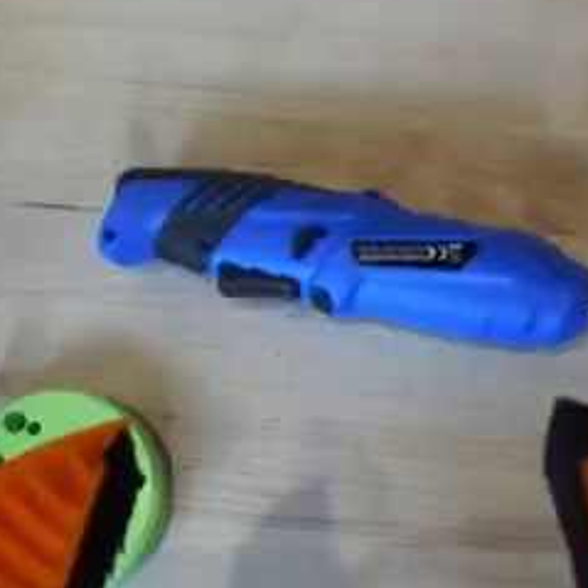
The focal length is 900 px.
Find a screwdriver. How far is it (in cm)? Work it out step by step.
Position in the image: (350, 259)
Endpoints: (365, 318), (388, 197)
Span in the image = √((388 - 365)² + (318 - 197)²) = 123 px
Physical span ≈ 5.2 cm
Distance from the camera = focal length × physical span / span in the image = 900 × 5.2 / 123 = 38.0 cm
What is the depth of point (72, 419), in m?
0.38
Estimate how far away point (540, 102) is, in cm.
41.7
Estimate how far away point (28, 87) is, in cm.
44.3
